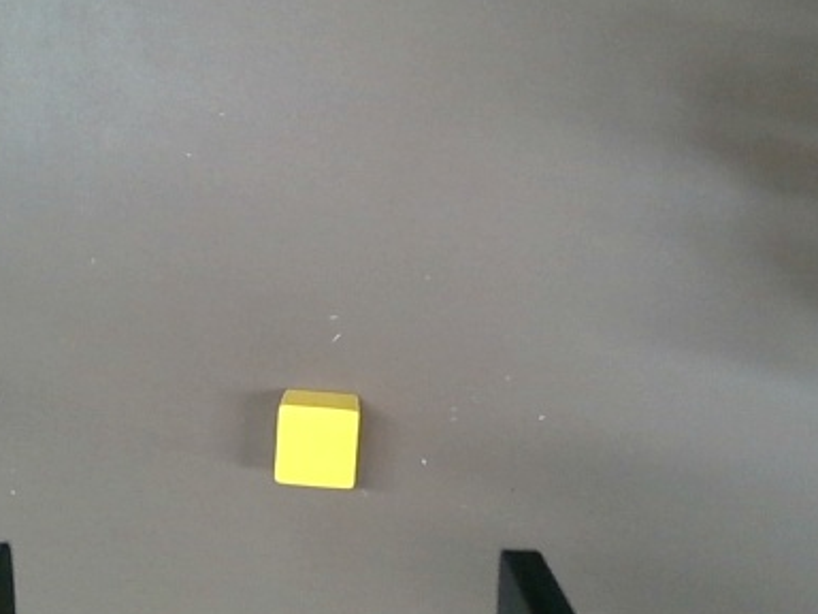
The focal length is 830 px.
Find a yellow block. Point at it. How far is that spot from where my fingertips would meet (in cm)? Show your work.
Where the fingertips would meet: pixel (264, 570), depth ~ 16.4 cm
Yellow block: pixel (320, 421), depth ~ 50.9 cm
Forward = object depth - fingertip depth = 50.9 - 16.4 = 34.5 cm
Right of the fingertips ~ 1.2 cm
Down from the fingertips ~ 3.3 cm
Distance = sqrt(forward**2 + right**2 + down**2) = sqrt(34.5**2 + 1.2**2 + 3.3**2) = 34.7 cm
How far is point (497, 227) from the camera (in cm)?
54.4
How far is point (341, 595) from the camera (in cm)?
56.5
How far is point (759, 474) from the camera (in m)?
0.548
